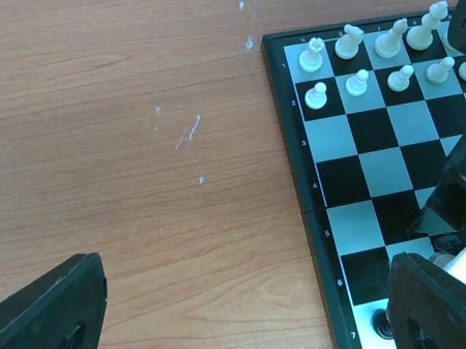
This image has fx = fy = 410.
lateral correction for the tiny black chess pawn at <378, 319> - right
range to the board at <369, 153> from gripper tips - 8.4 inches
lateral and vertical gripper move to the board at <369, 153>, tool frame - 3.4 inches right, 2.5 inches down
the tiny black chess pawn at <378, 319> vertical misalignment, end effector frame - 5.5 inches down
